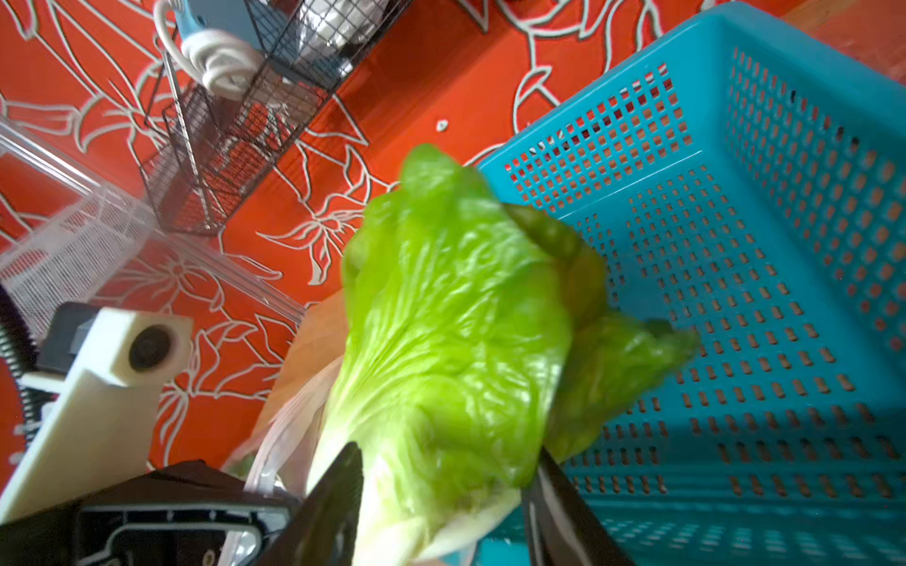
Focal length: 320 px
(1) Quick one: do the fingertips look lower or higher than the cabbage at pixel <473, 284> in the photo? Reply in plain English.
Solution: The fingertips are lower in the photo.
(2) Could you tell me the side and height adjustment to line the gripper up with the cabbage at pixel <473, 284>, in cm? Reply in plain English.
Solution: The horizontal and vertical correction to target the cabbage at pixel <473, 284> is 1 cm to the right and 4 cm up.
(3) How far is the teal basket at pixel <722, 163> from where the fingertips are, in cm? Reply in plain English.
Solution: Straight-line range from the fingertips to the teal basket at pixel <722, 163>: 35 cm.
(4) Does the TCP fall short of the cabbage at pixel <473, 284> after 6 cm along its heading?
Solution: no
